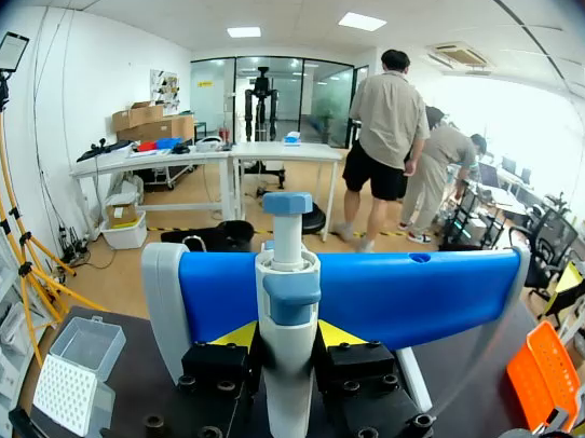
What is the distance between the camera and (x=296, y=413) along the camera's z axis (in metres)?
0.087

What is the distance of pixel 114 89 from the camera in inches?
77.14

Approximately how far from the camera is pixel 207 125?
5.076 meters

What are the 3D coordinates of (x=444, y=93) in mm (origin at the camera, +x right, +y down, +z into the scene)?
(3270, -2796, 3602)

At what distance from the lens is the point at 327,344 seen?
0.262 feet

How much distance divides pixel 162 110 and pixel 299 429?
13.091ft

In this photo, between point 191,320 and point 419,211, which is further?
point 419,211

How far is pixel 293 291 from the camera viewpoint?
2.98 inches

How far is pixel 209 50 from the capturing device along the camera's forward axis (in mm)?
4131

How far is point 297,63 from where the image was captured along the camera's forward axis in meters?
4.540

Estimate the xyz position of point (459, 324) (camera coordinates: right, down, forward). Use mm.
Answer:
(131, 78, 129)

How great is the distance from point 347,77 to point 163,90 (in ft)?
13.591

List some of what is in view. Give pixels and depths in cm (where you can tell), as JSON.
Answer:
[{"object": "clear lid", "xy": [90, 345]}, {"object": "blue plunger cap", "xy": [288, 203], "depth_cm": 8.6}]

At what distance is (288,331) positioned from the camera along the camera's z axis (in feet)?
0.263

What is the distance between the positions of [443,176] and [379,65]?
3.266 m

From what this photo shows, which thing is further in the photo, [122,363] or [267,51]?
[267,51]

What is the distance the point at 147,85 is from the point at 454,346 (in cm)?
436.8
